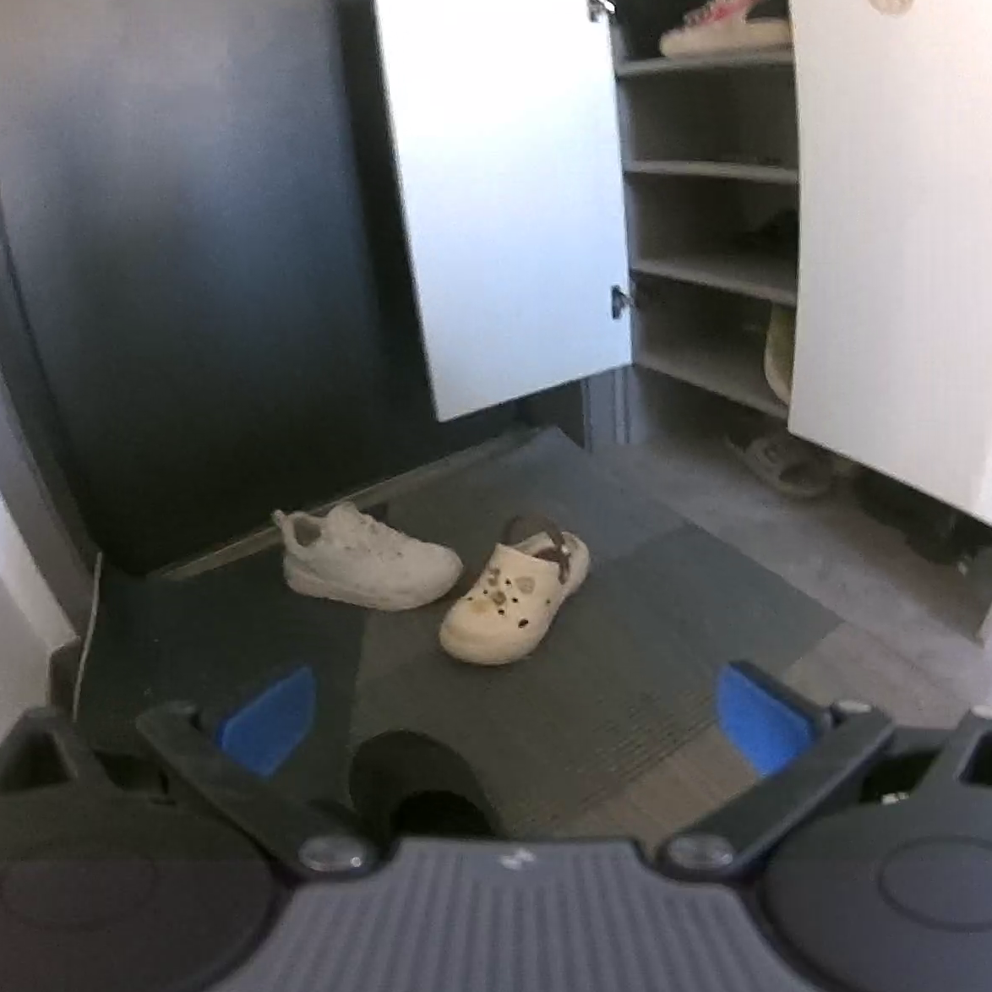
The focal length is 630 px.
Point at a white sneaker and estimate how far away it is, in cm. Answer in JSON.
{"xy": [344, 558], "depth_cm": 85.9}
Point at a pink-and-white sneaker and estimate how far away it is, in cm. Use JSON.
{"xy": [719, 27], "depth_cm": 62.3}
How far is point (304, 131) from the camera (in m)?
0.823
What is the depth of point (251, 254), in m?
0.872
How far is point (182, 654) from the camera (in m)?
0.817
